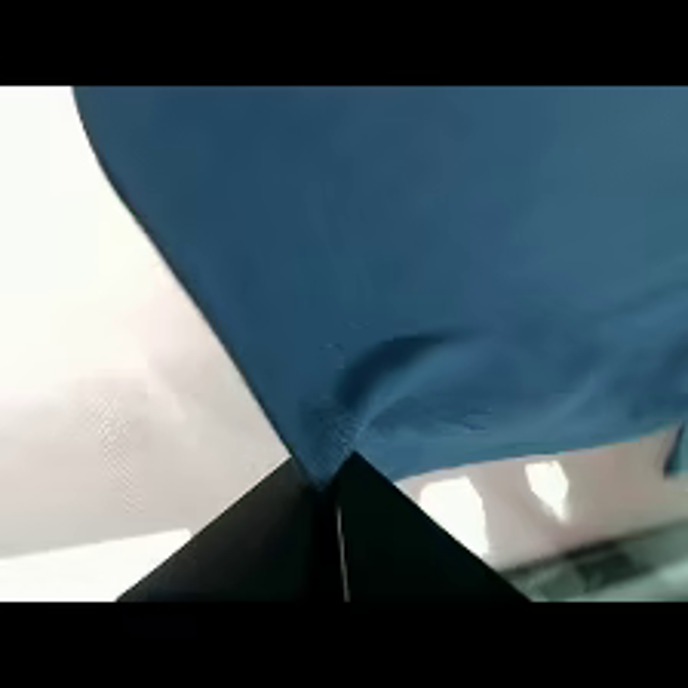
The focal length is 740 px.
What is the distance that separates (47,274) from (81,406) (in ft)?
0.159

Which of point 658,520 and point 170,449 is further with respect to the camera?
point 658,520

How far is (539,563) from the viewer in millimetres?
435

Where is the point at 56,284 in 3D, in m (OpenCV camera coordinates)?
(-0.077, -0.021, 0.214)

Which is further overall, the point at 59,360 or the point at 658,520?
the point at 658,520

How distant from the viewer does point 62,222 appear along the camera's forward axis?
0.690 feet

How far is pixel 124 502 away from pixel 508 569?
0.797 feet

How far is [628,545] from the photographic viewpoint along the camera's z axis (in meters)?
0.484

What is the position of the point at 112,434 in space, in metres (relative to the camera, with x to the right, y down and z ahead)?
(-0.071, 0.027, 0.250)

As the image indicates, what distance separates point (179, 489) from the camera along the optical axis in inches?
10.84

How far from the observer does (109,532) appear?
270mm

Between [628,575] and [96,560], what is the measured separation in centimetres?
37.7

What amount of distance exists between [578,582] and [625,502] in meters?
0.060

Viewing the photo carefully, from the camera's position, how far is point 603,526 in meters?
0.457

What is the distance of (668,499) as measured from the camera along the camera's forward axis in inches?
19.03

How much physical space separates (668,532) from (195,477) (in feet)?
1.221

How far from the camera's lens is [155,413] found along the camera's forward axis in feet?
0.835

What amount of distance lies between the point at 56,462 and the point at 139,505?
0.124 feet

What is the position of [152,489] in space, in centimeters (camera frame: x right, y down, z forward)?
(-6.2, 4.9, 27.0)

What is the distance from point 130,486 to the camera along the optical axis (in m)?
0.265
